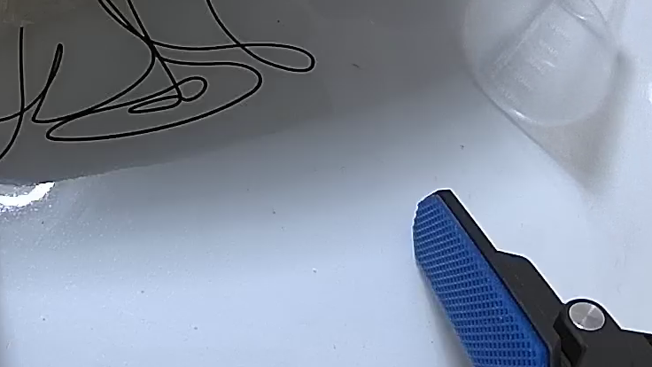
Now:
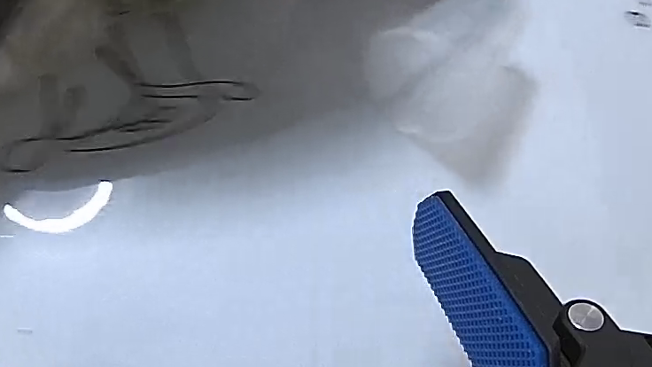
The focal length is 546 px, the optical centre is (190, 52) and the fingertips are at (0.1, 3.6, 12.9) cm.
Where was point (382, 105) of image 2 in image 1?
[479, 79]
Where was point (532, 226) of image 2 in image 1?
[637, 231]
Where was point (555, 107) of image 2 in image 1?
[650, 94]
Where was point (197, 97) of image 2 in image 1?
[232, 64]
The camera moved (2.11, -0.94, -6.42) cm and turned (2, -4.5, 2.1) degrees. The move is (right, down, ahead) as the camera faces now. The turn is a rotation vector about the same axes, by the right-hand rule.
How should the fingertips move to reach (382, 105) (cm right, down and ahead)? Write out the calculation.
Same point in image 1: (479, 79)
Lens distortion: too large to triangulate
Depth by eye ≈ 19.5 cm
Right of the camera ≈ 7.2 cm
Down from the camera ≈ 2.0 cm
Offset = (right, down, depth) − fingertips = (7.2, 2.0, 19.5) − (0.1, 3.6, 12.9) = (7.1, -1.6, 6.6) cm
Between the fingers? no
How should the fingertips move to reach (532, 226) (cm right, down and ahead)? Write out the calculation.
Same point in image 1: (637, 231)
Lens distortion: too large to triangulate
Depth by eye ≈ 15.8 cm
Right of the camera ≈ 12.1 cm
Down from the camera ≈ 6.1 cm
Offset = (right, down, depth) − fingertips = (12.1, 6.1, 15.8) − (0.1, 3.6, 12.9) = (12.0, 2.5, 2.9) cm
Between the fingers? no
